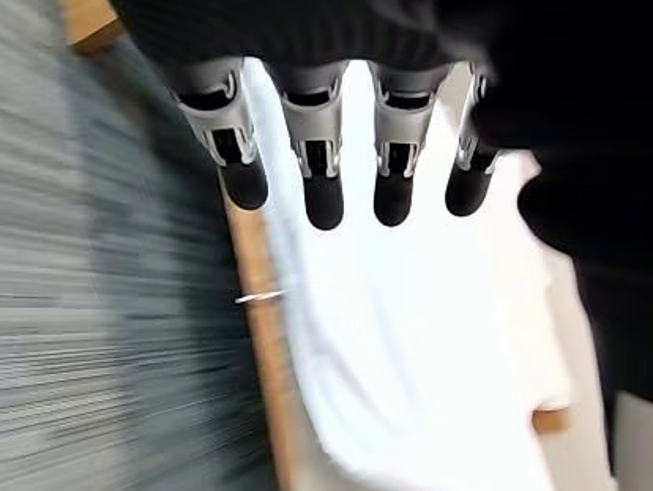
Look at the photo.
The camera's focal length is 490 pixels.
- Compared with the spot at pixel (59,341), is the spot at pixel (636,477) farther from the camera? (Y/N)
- N
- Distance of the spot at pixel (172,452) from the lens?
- Depth: 68.2 centimeters.
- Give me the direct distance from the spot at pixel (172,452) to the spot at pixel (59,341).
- Around 22.2 centimeters.
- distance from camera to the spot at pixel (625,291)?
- Somewhere near 6.3 centimeters.
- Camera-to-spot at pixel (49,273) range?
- Around 60.7 centimeters.
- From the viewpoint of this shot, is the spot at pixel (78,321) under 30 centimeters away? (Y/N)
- N
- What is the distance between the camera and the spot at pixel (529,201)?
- Maybe 7.1 centimeters.
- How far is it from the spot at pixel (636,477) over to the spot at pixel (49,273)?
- Roughly 65.6 centimeters in a straight line.
